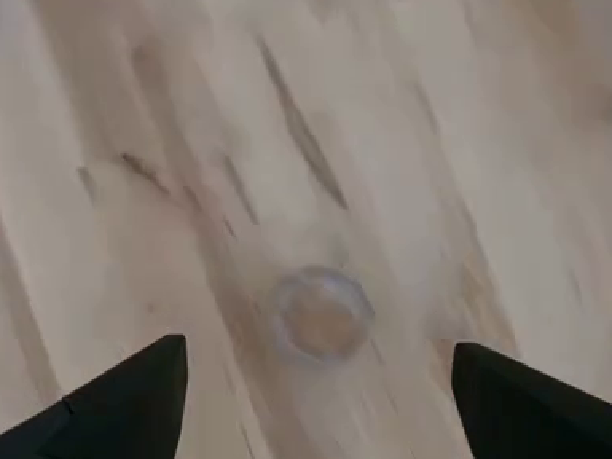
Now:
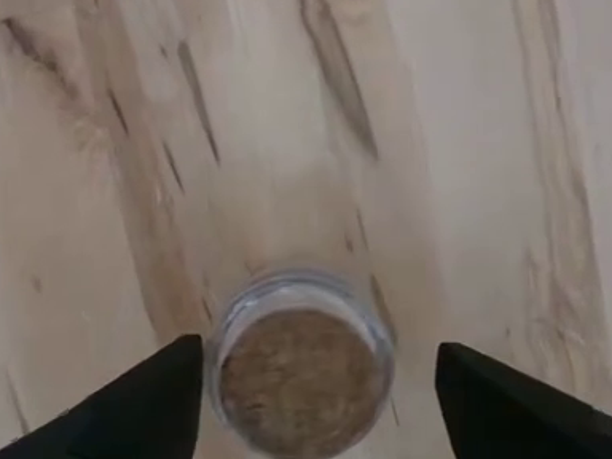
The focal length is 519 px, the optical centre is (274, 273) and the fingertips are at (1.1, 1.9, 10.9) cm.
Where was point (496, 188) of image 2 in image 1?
[417, 216]
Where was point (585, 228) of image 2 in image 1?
[473, 233]
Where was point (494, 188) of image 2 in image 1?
[416, 216]
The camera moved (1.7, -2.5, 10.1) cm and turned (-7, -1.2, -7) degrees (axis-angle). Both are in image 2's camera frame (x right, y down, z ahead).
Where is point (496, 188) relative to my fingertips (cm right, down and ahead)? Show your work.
Same point in image 1: (417, 216)
Lens distortion: small
With the camera's turn undone = (417, 216) rotated by (7, 1.2, 7) degrees = (442, 169)
Disparity in x = 442 - 496 = -54 px
Pixels from centre = 442 - 274 = 168 px
Depth = (focal length * move right - pixels from centre * move ahead) / disparity = (519 * 1.7 - 168 * 10.1) / (-54) = (882.3 - 1696.8) / (-54) = -814.5 / (-54) = 15.1 cm
Right of the camera = (x - centre x) * depth / focal length = (496 - 274) * 15.1 / 519 = 6.5 cm
Down from the camera = (y - centre y) * depth / focal length = (188 - 273) * 15.1 / 519 = -2.5 cm
From the fingertips = (right, down, depth) - fingertips = (6.5, -2.5, 15.1) - (1.1, 1.9, 10.9) = (5.4, -4.4, 4.2) cm
Between the fingers? no
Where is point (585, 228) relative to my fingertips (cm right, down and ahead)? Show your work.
Same point in image 1: (473, 233)
Lens distortion: small
With the camera's turn undone = (473, 233) rotated by (7, 1.2, 7) degrees = (496, 194)
Disparity in x = 496 - 585 = -89 px
Pixels from centre = 496 - 274 = 222 px
Depth = (focal length * move right - pixels from centre * move ahead) / disparity = (519 * 1.7 - 222 * 10.1) / (-89) = (882.3 - 2242.2) / (-89) = -1359.9 / (-89) = 15.3 cm
Right of the camera = (x - centre x) * depth / focal length = (585 - 274) * 15.3 / 519 = 9.2 cm
Down from the camera = (y - centre y) * depth / focal length = (228 - 273) * 15.3 / 519 = -1.3 cm
From the fingertips = (right, down, depth) - fingertips = (9.2, -1.3, 15.3) - (1.1, 1.9, 10.9) = (8.1, -3.2, 4.4) cm
Between the fingers? no
